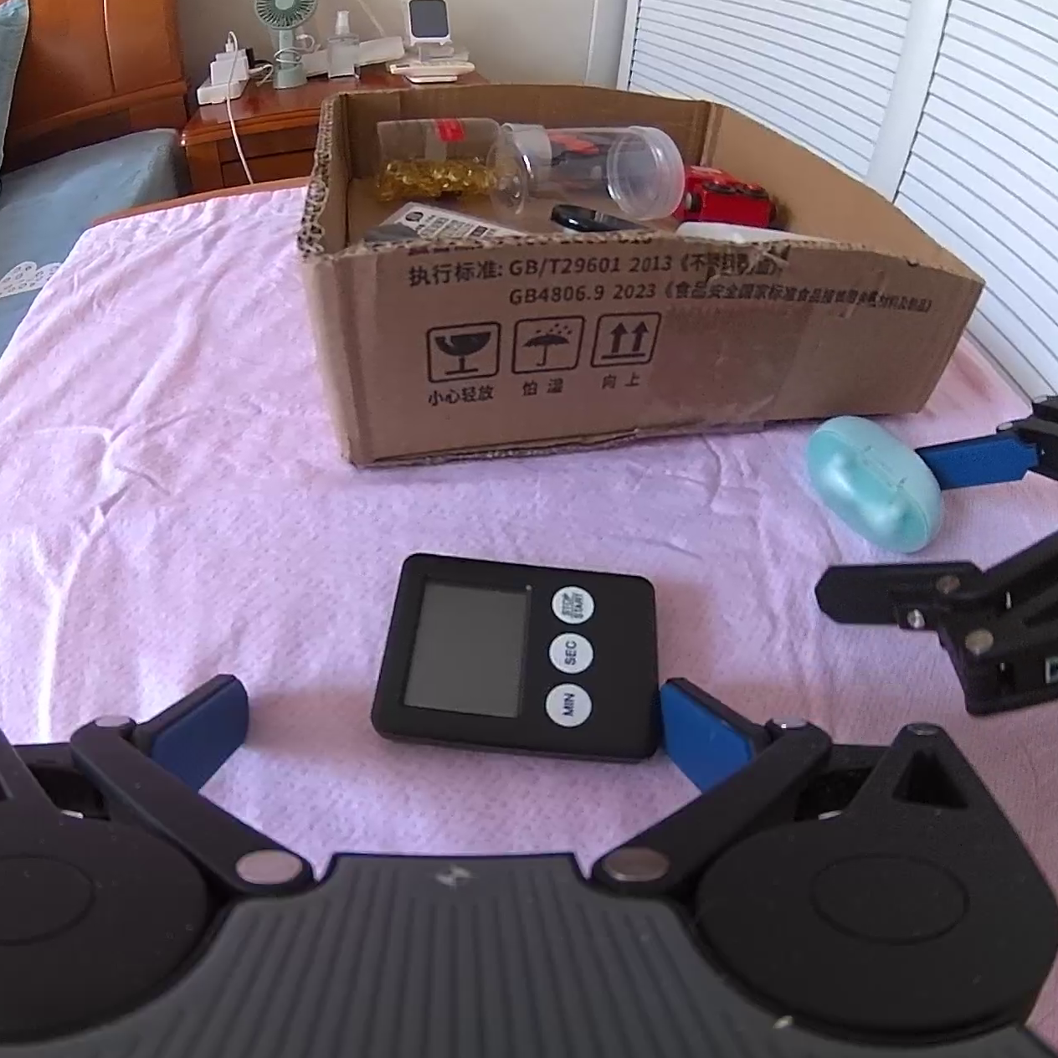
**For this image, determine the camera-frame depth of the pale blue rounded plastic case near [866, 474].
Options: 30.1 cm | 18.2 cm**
18.2 cm

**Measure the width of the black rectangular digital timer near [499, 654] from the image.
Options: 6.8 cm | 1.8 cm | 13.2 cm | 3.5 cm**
6.8 cm

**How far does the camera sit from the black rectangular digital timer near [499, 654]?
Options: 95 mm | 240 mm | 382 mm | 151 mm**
151 mm

